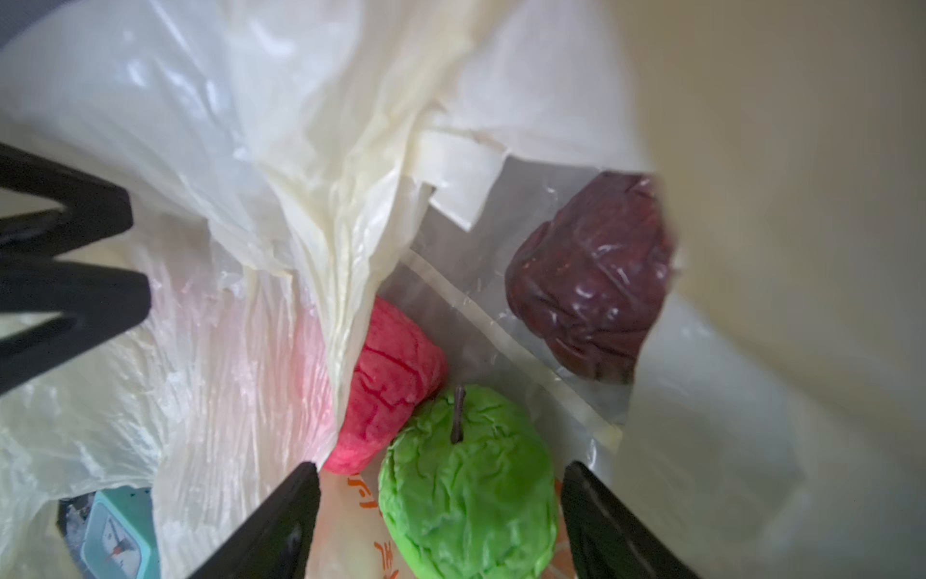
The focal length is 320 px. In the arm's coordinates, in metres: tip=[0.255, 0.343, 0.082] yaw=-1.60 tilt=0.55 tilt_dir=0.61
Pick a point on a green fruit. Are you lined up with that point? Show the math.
Green fruit: at (468, 497)
Where the gripper would land: (456, 470)
Error right in the picture ≈ 0.004 m
Error up in the picture ≈ -0.006 m
Picture right, in the arm's axes = (cos(yaw), sin(yaw)) = (cos(-1.60), sin(-1.60)) = (-0.029, -1.000)
Picture up, in the arm's axes = (-sin(yaw), cos(yaw)) = (1.000, -0.029)
Move = error right * picture right + error up * picture up = 0.004 * (-0.029, -1.000) + (-0.006) * (1.000, -0.029) = (-0.006, -0.004) m
Goal = tip + move = (0.255, 0.343) + (-0.006, -0.004) = (0.249, 0.339) m
Length of the move = sqrt((-0.006)^2 + (-0.004)^2) = 0.007 m
Lined up (within 0.02 m)? 0.007 < 0.02, so yes
